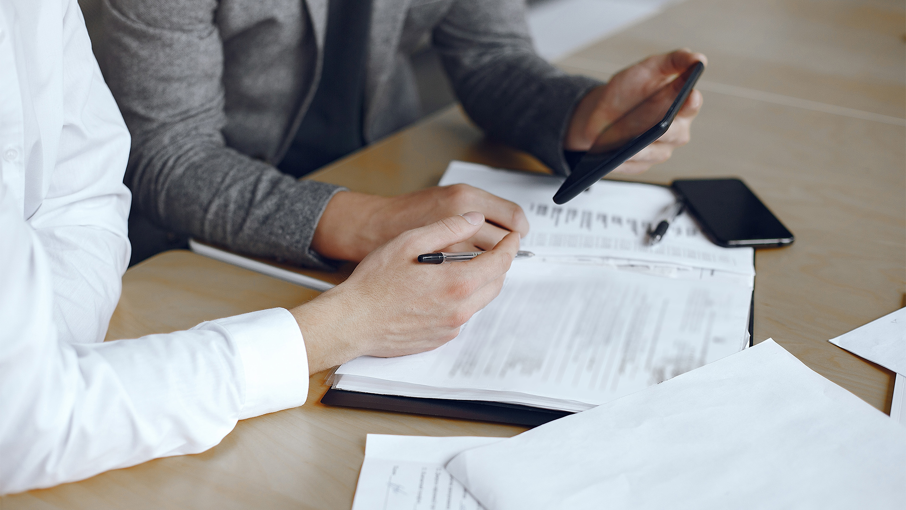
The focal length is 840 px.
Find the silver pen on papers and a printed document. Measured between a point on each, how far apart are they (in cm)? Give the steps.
Silver pen on papers: at (459, 257), depth ≈ 53.1 cm
Printed document: at (583, 303), depth ≈ 56.7 cm
Difference in the image plane ≈ 9.0 cm
Depth difference = 56.7 - 53.1 = 3.6 cm
Total distance = √(difference in the image plane² + depth difference²) = √(9.0² + 3.6²) = 9.7 cm
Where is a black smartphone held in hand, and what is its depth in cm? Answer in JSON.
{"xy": [630, 134], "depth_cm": 64.9}
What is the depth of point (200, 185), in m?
0.647
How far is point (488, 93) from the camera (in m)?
0.846
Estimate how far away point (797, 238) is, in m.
0.663
